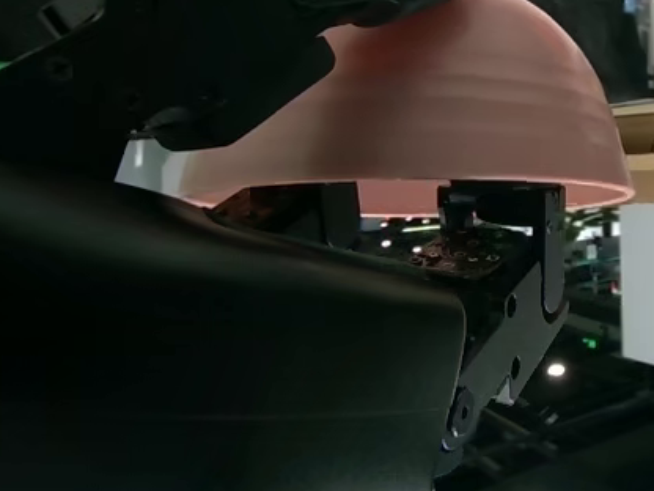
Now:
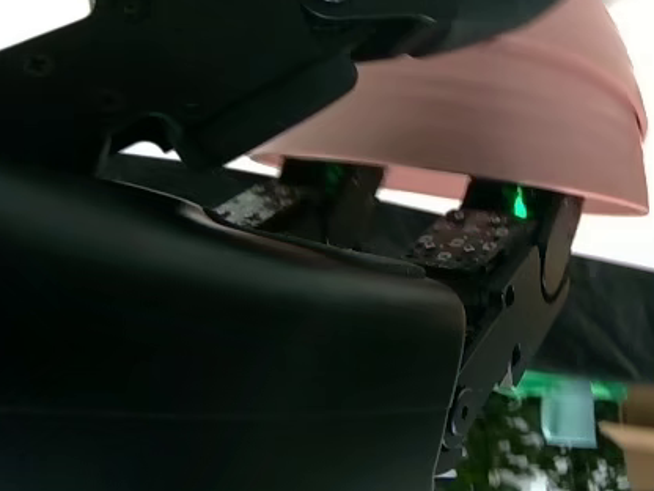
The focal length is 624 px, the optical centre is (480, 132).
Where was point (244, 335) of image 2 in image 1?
on the gripper
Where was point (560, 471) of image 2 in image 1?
hidden
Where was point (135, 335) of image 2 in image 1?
on the gripper
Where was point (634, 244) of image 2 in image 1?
out of view
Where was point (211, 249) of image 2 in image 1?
on the gripper
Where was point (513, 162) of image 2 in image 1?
moved
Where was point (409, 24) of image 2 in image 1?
on the gripper
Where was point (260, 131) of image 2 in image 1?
on the gripper
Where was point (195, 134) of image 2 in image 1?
on the gripper
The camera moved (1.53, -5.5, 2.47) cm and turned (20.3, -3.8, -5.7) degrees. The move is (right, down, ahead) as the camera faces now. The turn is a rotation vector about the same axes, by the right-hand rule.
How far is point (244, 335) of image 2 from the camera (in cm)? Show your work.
Match in image 1: it moves with the camera, so can't triangulate
Depth ≈ 6.0 cm
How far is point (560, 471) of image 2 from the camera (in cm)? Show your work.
Match in image 1: hidden, so can't triangulate
Depth ≈ 325.1 cm
